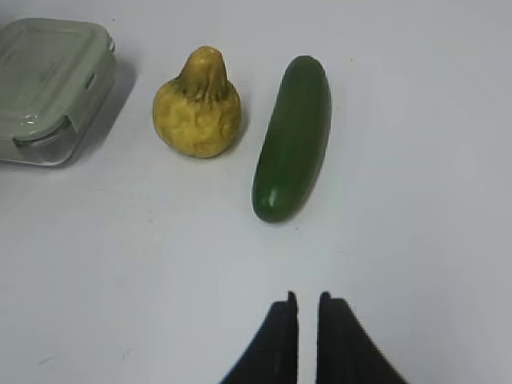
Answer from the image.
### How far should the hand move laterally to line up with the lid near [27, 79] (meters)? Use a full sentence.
The side offset from the fingertips to the lid near [27, 79] works out to 0.215 meters to the left.

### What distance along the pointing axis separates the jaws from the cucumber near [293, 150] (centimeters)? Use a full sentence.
The fingertips would draw level with the cucumber near [293, 150] after a forward move of 28.9 centimeters.

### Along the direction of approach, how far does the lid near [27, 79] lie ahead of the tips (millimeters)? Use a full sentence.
To be level with the lid near [27, 79], the gripper must still advance 334 millimeters.

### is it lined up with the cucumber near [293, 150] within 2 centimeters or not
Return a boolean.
False

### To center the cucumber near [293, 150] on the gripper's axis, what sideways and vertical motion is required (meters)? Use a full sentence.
Move the gripper 0.005 meters to the left and 0.041 meters down.

